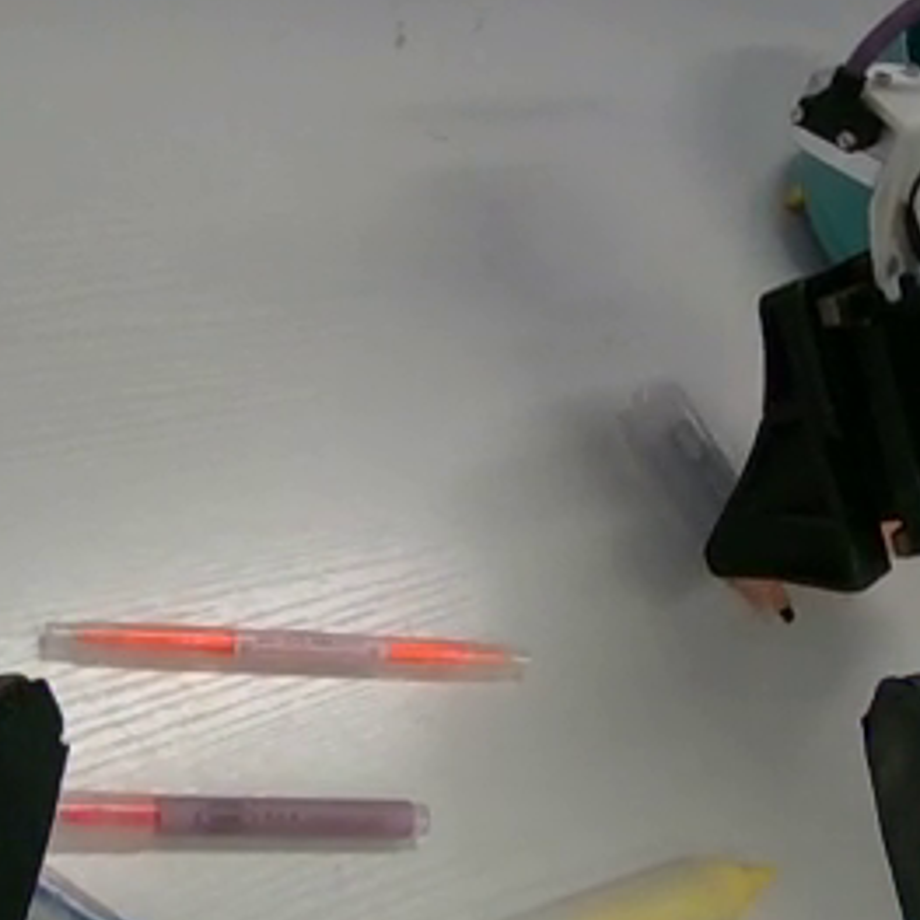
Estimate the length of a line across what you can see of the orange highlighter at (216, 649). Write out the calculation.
Actual size: about 15.3 cm
Opposite edges: (40, 641), (525, 663)
Size in pixels = sqrt((525 - 40)^2 + (663 - 641)^2) = 485 px
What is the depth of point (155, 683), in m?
0.394
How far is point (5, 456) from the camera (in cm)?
40.4
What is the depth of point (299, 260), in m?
0.488
